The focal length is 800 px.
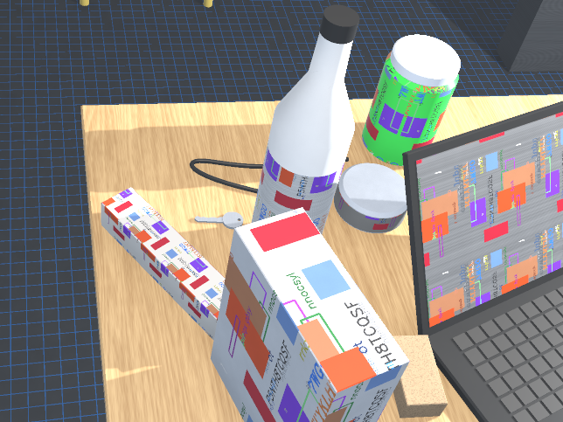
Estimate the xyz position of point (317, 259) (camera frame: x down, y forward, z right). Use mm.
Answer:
(38, 611, 28)

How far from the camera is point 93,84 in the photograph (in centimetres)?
218.7

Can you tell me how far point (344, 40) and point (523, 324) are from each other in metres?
0.378

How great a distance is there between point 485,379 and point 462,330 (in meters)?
0.058

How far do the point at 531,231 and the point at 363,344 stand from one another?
0.361 m

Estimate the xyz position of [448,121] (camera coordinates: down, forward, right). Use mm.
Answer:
(-120, 1061, 222)

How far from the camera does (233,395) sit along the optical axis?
2.400 feet

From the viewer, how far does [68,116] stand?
2.089 metres

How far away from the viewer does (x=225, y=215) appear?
884mm

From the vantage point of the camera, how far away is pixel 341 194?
0.895 m

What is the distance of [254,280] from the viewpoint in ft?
2.005

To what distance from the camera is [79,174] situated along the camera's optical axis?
6.439 ft

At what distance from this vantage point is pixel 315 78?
2.244ft

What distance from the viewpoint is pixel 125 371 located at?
74.1cm

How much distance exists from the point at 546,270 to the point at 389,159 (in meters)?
0.226

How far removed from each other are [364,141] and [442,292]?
0.261 m

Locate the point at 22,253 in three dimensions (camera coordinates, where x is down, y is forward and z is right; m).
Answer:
(0.096, 1.778, -0.581)
